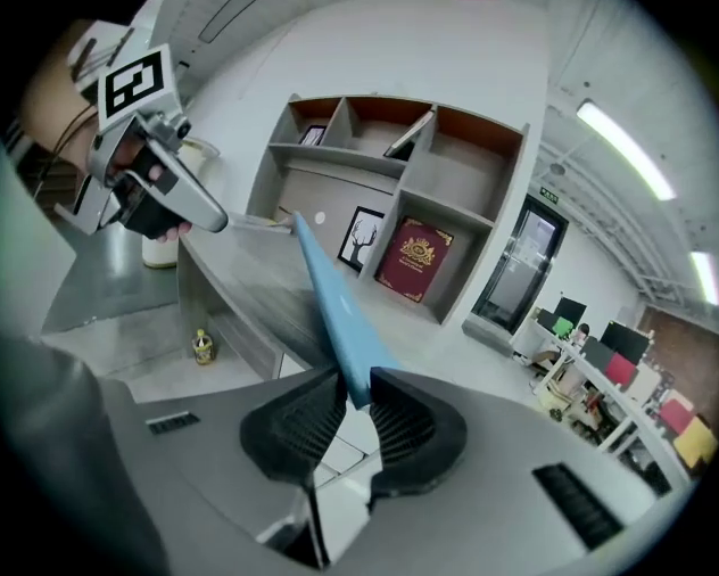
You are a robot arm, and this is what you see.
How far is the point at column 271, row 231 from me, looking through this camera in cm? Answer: 61.4 centimeters.
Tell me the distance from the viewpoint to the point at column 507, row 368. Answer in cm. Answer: 188.3 centimeters.
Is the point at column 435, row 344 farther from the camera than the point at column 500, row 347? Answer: No.
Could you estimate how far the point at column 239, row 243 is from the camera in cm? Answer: 38.0 centimeters.
